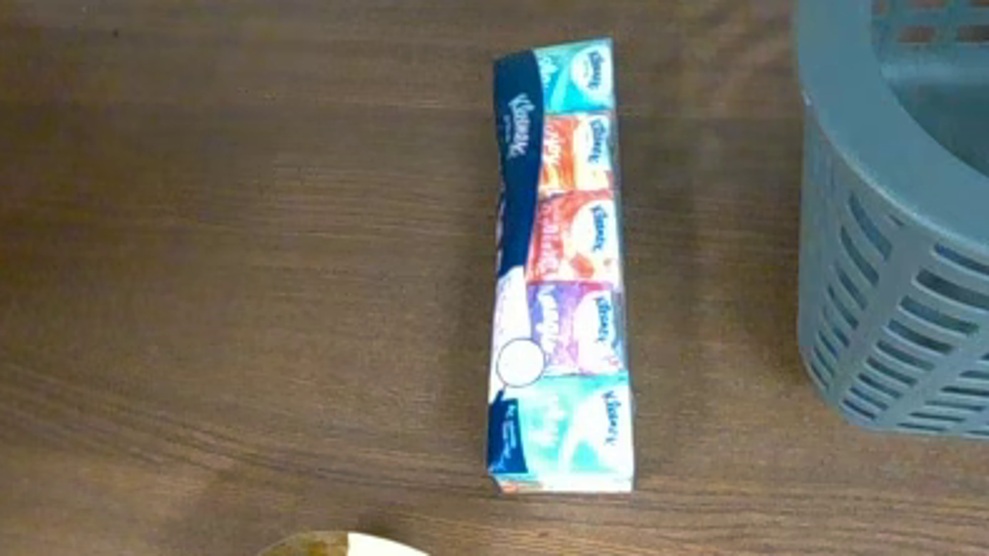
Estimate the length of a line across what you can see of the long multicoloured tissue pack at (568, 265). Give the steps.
Physical span ≈ 6.7 cm
Endpoints: (499, 265), (622, 265)
Span in the image = 622 - 499 = 123 px
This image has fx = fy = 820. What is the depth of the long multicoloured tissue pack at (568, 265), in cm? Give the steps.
Distance from the camera = focal length · physical span / span in the image = 820 · 6.7 / 123 = 44.7 cm
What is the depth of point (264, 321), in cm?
53.6
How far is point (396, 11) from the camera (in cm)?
60.4
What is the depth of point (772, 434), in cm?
45.1
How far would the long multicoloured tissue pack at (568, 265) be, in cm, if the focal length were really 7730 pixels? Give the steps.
Distance from the camera = focal length · physical span / span in the image = 7730 · 6.7 / 123 = 421.1 cm
